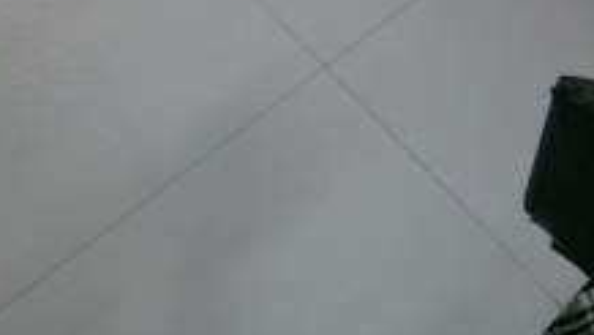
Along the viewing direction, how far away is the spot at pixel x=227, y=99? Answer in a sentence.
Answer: The spot at pixel x=227, y=99 sits 7.8in from the camera.
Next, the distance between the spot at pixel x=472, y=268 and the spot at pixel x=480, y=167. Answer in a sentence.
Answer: The real-world distance between the spot at pixel x=472, y=268 and the spot at pixel x=480, y=167 is approximately 1.4in.
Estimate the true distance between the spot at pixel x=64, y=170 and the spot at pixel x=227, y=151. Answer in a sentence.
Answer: Measured in 3D, the distance from the spot at pixel x=64, y=170 to the spot at pixel x=227, y=151 is 2.1in.
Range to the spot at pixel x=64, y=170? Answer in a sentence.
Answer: The camera sees the spot at pixel x=64, y=170 at a depth of 6.9in.
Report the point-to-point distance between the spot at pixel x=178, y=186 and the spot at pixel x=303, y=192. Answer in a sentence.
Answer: From the spot at pixel x=178, y=186 to the spot at pixel x=303, y=192 it is 1.6in.
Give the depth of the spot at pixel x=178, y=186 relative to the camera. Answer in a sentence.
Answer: Looking through the camera, the spot at pixel x=178, y=186 is about 7.2in away.
